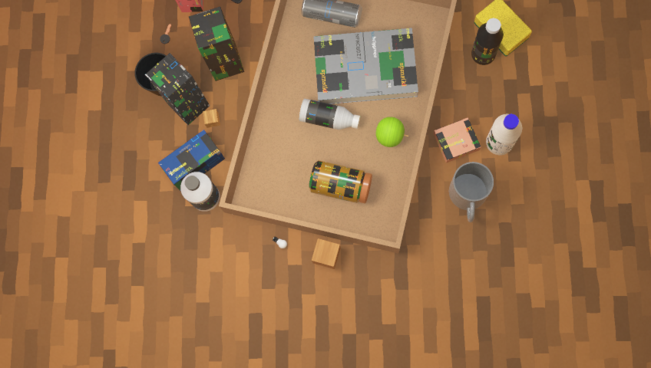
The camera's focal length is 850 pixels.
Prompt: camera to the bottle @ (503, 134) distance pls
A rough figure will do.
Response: 1.8 m.

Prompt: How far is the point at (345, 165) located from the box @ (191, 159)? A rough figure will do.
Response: 0.3 m.

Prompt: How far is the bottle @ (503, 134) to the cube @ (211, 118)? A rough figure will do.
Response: 0.7 m.

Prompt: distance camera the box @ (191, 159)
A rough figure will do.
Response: 1.9 m.

